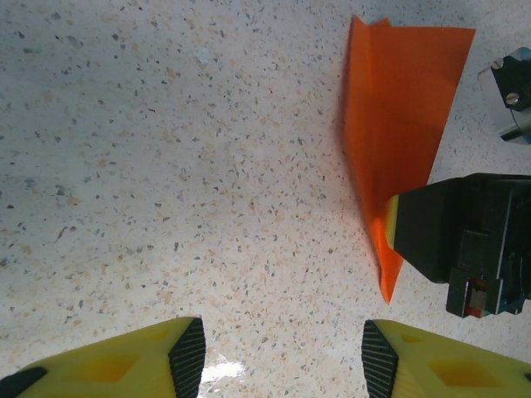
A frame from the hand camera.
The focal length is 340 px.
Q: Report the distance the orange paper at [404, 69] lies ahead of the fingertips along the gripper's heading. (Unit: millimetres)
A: 201 mm.
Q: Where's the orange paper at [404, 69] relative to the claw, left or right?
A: Right.
